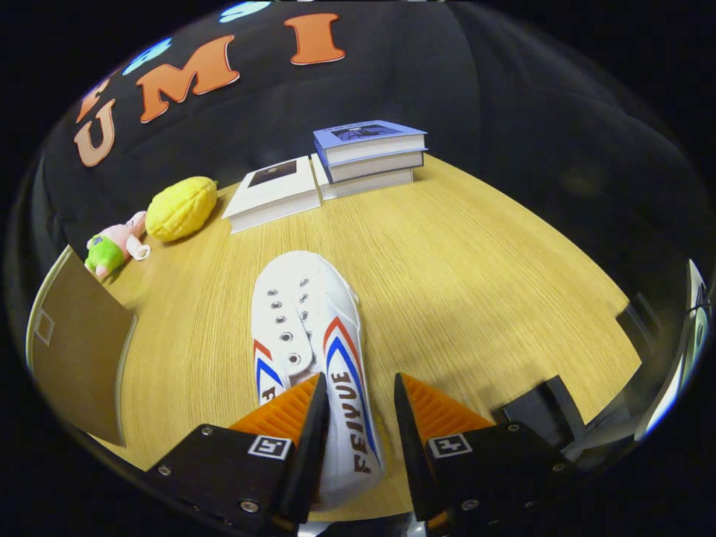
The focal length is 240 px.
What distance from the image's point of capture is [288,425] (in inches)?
3.13

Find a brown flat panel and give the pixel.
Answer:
[80, 358]

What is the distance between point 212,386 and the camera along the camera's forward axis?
172 mm

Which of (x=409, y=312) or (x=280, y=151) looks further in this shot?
(x=280, y=151)

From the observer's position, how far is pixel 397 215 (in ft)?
1.033

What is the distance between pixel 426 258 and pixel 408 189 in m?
0.184

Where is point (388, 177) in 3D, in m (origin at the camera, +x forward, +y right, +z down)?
(0.378, 0.049, -0.172)

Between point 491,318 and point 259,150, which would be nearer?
point 491,318

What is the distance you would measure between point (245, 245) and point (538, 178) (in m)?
0.807

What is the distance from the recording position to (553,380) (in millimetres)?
99

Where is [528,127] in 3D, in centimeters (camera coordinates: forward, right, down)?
(47.1, 50.6, -49.8)

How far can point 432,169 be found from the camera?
422 millimetres

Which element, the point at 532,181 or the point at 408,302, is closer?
the point at 408,302

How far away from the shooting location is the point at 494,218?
27.1cm

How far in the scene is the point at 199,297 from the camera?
0.881 feet

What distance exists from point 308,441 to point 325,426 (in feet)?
0.093

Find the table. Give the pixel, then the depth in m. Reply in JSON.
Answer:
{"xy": [473, 284], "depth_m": 0.204}

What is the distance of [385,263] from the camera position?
0.250m

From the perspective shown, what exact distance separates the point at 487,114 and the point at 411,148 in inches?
21.47
